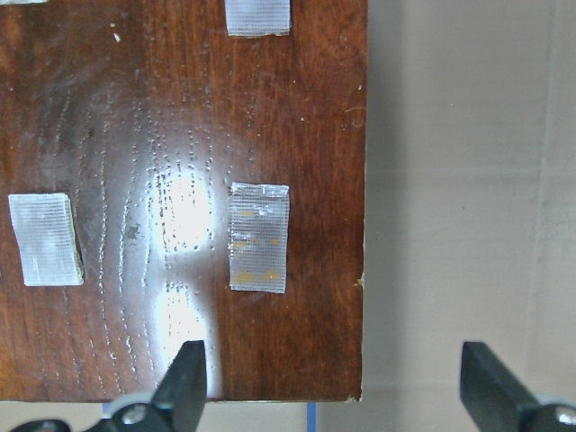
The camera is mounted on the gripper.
1. The spot at pixel column 522, row 171 — depth?
approx. 42.3 cm
2. I want to know how far the spot at pixel column 272, row 167 is from the camera.
approx. 22.6 cm
3. What's the z-distance of the spot at pixel column 222, row 265 from the camera?
approx. 23.7 cm
4. At what distance from the camera does the spot at pixel column 98, row 393 appear?
approx. 25.4 cm
5. Estimate the distance from the camera to the spot at pixel column 148, row 107.
approx. 22.2 cm
6. How do the spot at pixel column 8, row 368 and the spot at pixel column 430, row 252 compare, which is closer to the camera?
the spot at pixel column 8, row 368
7. How far does the spot at pixel column 522, row 171 sit from the spot at pixel column 8, row 368?
approx. 46.3 cm
